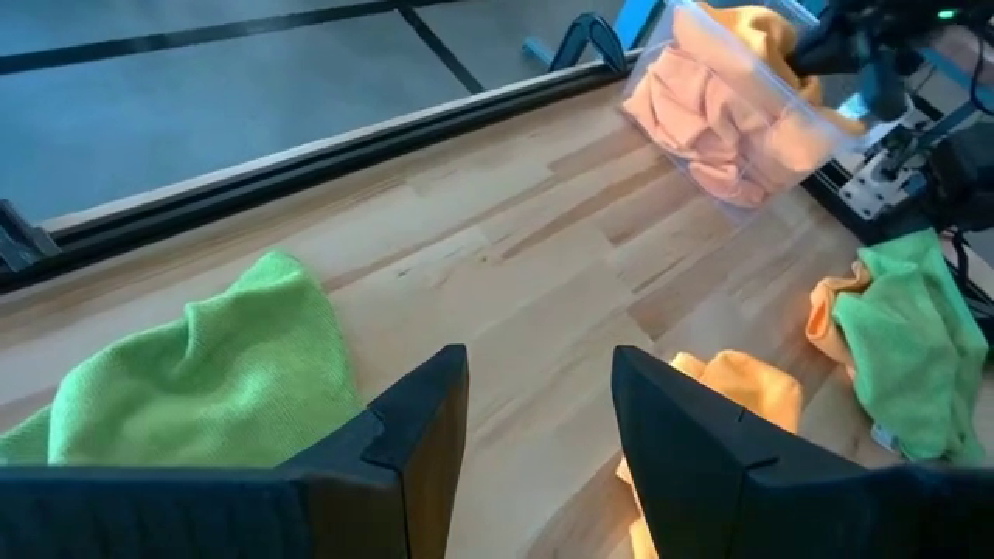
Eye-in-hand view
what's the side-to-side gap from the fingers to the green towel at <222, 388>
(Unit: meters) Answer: 0.180 meters left
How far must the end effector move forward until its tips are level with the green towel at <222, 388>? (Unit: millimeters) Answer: roughly 168 millimeters
